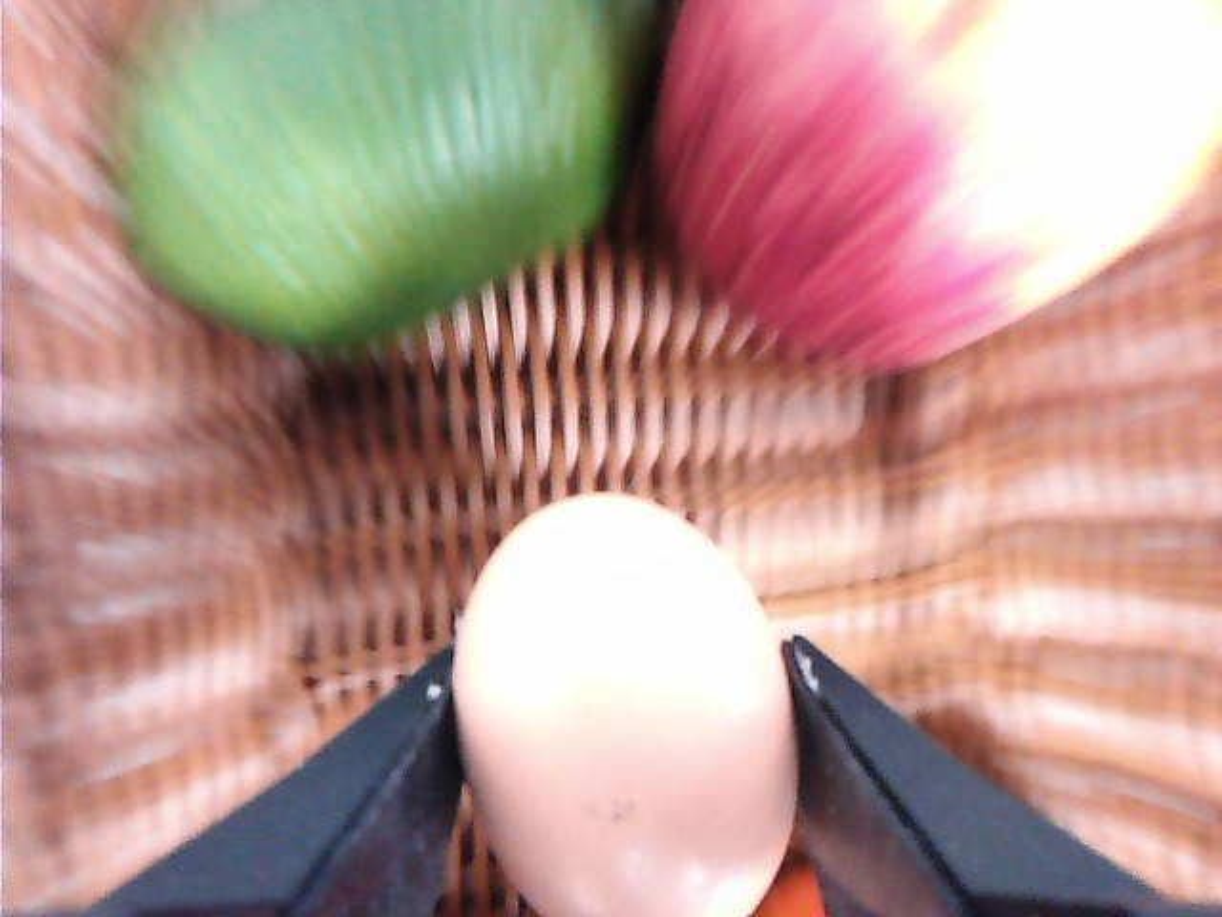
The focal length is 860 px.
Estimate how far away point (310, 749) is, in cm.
16.1
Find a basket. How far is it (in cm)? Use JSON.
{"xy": [252, 530], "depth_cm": 15.2}
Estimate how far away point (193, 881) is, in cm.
7.1
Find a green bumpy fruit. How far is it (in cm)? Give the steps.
Location: (340, 163)
Opposite edges: (119, 172), (621, 172)
Size in the image = 621 - 119 = 502 px
Real size ≈ 6.9 cm
Depth = focal length · real size / size in the image = 860 · 6.9 / 502 = 11.8 cm
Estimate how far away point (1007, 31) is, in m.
0.101
